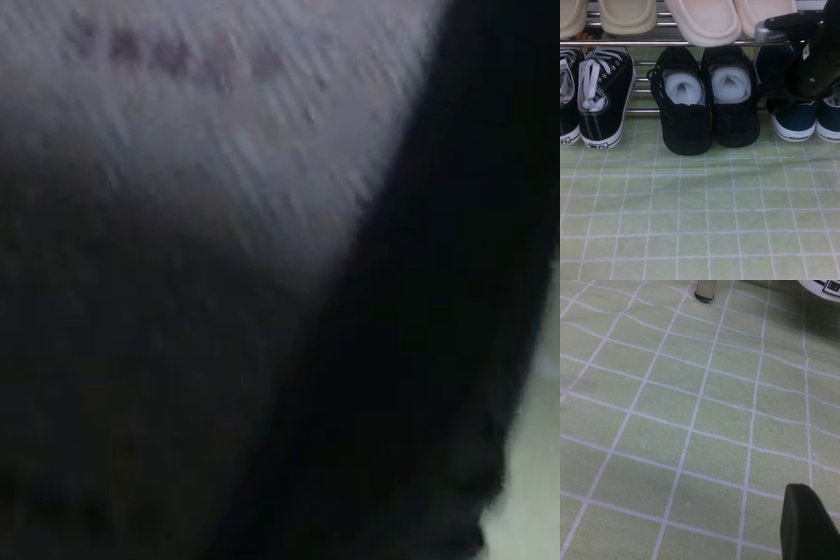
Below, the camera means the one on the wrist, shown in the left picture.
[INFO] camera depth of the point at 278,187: 24.9cm
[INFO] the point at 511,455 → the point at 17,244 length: 8.2cm
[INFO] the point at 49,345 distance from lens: 24.6cm
